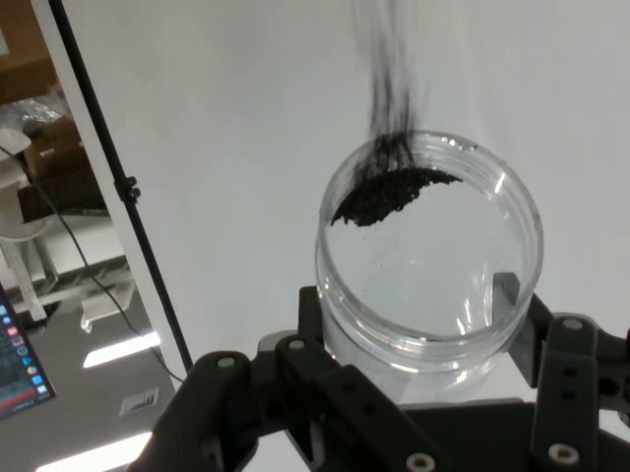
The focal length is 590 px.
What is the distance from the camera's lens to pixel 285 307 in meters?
1.25

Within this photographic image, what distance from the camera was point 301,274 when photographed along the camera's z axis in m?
1.23

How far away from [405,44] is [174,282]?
652 mm

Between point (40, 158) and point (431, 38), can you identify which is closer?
point (431, 38)

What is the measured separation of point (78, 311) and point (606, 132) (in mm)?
3525

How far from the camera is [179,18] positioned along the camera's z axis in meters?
1.07

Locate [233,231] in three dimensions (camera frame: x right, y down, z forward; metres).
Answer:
(-0.166, -0.009, 1.197)

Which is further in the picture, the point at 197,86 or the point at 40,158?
the point at 40,158

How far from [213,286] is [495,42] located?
2.365 ft

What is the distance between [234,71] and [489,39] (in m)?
0.47

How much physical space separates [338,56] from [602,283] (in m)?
0.70

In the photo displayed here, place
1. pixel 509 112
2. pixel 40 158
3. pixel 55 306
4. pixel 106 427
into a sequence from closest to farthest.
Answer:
pixel 509 112 < pixel 40 158 < pixel 106 427 < pixel 55 306

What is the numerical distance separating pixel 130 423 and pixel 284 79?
265.8cm

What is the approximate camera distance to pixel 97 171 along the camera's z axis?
3.614 ft

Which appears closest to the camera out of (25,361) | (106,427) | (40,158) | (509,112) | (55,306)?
(25,361)

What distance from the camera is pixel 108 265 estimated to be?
12.714 ft

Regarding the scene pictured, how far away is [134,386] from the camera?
344.8 cm

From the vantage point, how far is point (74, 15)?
3.514 ft

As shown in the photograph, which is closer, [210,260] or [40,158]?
[210,260]

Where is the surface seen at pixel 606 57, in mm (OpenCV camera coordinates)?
(520, -320, 1076)

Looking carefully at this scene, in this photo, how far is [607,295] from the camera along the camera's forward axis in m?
1.24

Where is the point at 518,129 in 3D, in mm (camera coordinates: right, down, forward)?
(384, -203, 1138)

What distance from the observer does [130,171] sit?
45.50 inches
